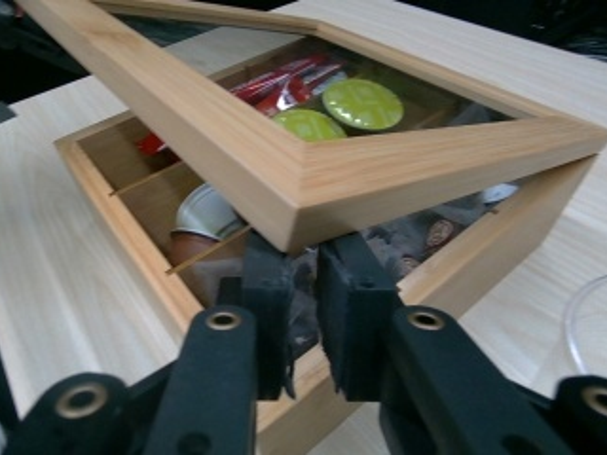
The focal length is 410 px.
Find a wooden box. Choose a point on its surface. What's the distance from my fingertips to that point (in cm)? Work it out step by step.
Where the fingertips would meet: at (295, 251), depth ≈ 11.2 cm
Wooden box: at (279, 175), depth ≈ 8.8 cm
Forward = object depth - fingertip depth = 8.8 - 11.2 = -2.4 cm
Right of the fingertips ≈ -0.5 cm
Down from the fingertips ≈ -1.8 cm
Straight-line distance = √(forward² + right² + down²) = √((-2.4)² + (-0.5)² + (-1.8)²) = 3.0 cm
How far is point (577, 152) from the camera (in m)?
0.200
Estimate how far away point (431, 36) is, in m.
0.502
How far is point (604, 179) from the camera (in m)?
0.312
